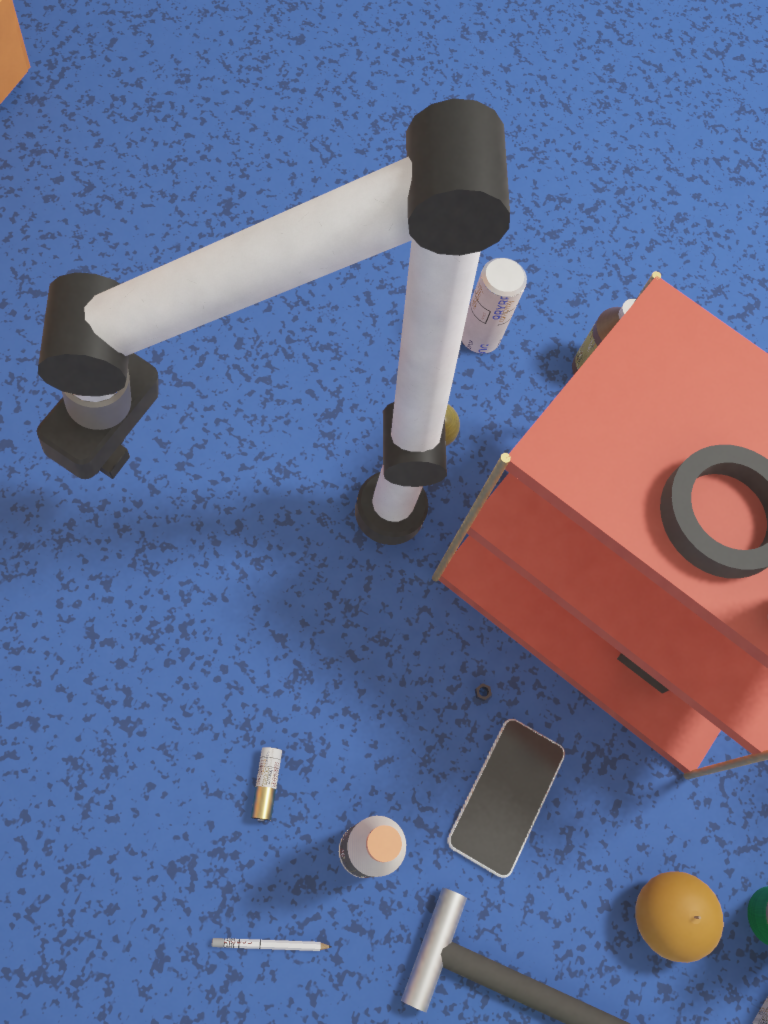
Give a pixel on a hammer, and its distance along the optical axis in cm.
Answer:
(486,972), 93.0 cm

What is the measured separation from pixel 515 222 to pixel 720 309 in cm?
29.8

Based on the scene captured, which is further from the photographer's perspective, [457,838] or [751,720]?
[457,838]

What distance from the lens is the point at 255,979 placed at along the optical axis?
92.5cm

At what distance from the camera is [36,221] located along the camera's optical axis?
1.203 m

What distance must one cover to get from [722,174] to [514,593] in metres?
0.727

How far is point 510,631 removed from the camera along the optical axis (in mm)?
1071

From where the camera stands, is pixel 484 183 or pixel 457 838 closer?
pixel 484 183

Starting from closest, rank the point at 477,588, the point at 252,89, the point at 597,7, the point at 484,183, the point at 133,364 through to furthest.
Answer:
the point at 484,183
the point at 133,364
the point at 477,588
the point at 252,89
the point at 597,7

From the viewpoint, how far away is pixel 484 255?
4.166ft

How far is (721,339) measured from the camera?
2.827 ft

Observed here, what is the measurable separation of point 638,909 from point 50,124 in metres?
1.177

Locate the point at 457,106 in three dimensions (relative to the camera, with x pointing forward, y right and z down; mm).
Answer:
(573, 44, -242)

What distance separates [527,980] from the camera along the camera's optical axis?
0.935 metres

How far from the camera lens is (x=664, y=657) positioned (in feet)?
2.992

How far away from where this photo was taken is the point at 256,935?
0.940 metres

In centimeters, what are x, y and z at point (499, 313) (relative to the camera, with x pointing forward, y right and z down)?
(112.5, 13.5, -23.3)

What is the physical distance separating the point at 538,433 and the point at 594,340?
388mm

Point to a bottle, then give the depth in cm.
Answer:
(372, 847), 82.5 cm
